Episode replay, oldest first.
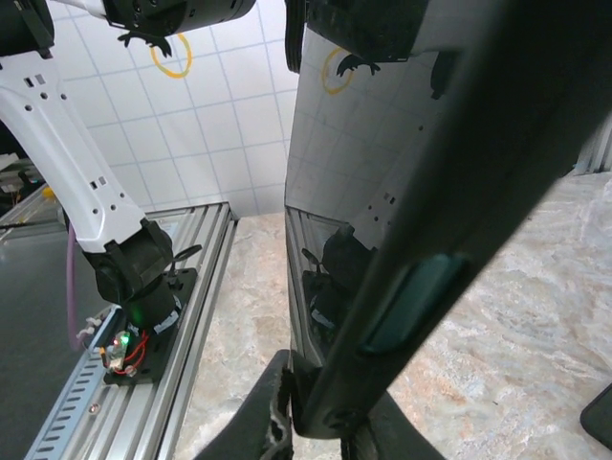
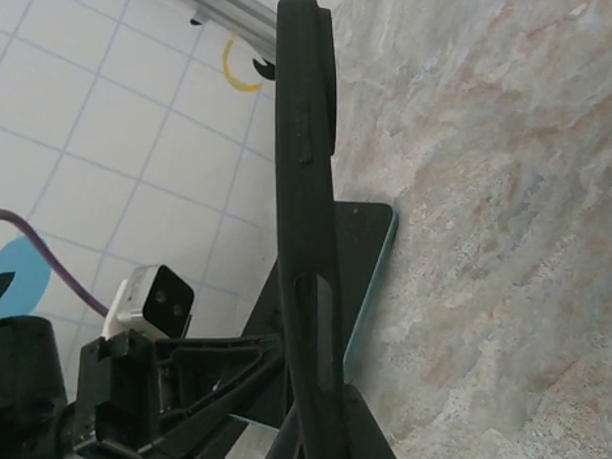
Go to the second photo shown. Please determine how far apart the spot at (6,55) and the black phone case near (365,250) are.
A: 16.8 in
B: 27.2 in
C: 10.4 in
A
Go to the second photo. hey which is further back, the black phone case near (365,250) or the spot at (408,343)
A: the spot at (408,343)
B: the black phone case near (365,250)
B
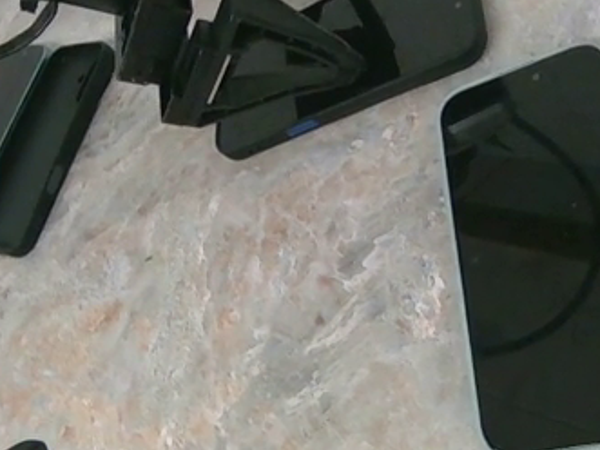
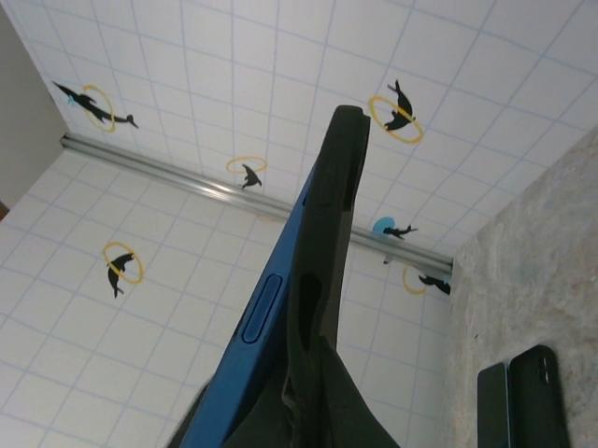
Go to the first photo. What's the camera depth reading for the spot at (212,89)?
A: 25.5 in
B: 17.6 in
A
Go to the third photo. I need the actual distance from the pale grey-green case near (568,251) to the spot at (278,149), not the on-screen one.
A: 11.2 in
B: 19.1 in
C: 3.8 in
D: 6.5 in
D
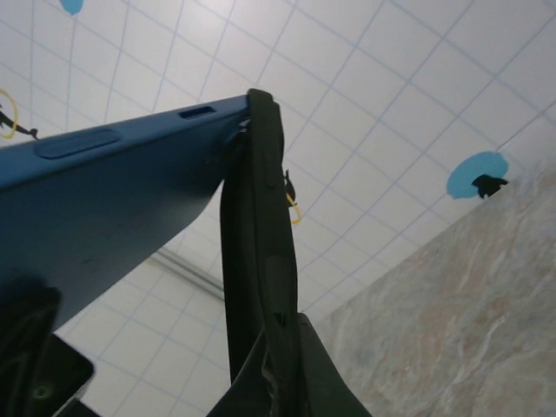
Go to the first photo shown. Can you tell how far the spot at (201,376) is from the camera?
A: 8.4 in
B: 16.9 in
B
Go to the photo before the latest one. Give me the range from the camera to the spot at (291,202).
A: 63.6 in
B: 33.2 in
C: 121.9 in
B
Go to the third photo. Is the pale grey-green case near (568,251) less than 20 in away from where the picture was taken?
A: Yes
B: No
A
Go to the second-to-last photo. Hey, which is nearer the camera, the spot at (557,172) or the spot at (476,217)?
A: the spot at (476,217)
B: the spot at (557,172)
B
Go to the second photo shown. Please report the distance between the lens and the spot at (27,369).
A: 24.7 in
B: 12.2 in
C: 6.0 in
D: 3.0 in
B
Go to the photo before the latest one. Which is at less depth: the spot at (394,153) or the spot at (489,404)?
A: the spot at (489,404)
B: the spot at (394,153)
A
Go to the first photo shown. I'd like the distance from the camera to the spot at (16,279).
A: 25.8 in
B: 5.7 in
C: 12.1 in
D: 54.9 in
A
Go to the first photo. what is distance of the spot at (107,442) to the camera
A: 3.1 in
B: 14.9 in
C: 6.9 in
B
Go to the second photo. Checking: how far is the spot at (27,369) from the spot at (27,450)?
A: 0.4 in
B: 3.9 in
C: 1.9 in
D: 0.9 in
C
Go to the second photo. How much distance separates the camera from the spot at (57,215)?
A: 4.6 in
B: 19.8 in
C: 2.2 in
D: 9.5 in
B
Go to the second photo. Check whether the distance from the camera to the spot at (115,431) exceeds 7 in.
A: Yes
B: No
A
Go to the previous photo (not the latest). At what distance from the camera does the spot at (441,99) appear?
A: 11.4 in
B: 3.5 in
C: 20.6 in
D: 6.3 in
C
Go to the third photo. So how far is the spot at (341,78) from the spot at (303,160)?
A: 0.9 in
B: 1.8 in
B
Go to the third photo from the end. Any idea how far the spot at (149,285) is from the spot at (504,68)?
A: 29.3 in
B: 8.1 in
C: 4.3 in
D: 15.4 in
B
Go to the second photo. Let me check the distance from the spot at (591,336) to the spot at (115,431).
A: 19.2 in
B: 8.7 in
B
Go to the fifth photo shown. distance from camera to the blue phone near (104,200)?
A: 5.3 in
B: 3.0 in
B
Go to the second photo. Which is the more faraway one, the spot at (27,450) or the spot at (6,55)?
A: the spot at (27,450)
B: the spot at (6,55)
B
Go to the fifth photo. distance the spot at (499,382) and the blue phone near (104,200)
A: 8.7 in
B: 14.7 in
B
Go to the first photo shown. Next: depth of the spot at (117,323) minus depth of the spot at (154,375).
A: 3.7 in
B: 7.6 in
A
